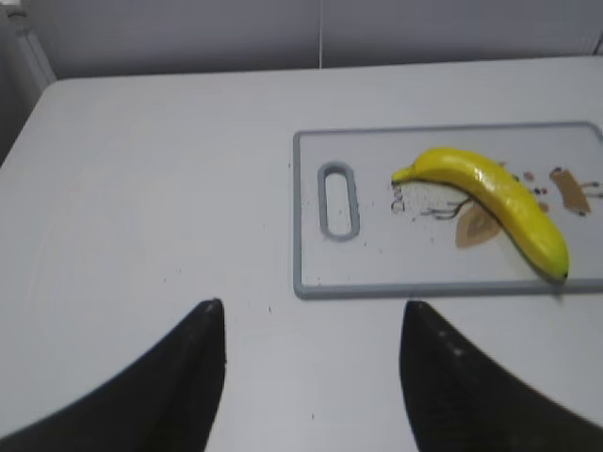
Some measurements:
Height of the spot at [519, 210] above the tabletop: 0.03 m.
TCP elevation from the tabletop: 0.26 m.
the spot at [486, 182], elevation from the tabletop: 0.03 m.
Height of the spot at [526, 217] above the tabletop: 0.03 m.
